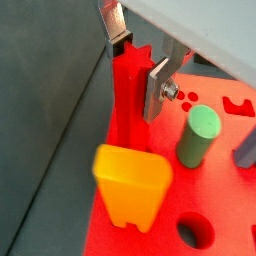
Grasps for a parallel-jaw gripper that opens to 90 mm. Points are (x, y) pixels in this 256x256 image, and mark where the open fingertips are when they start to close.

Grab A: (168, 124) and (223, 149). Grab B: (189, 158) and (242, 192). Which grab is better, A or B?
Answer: A

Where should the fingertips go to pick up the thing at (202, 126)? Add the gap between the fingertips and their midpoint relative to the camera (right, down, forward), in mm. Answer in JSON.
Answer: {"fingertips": [[172, 126], [216, 160]], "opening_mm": 55, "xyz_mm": [80, 12, 181]}

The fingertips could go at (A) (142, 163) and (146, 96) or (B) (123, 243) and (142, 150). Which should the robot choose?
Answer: B

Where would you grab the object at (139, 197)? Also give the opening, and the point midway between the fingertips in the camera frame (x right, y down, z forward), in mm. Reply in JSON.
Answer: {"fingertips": [[128, 247], [136, 148]], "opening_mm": 51, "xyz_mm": [5, 32, 106]}

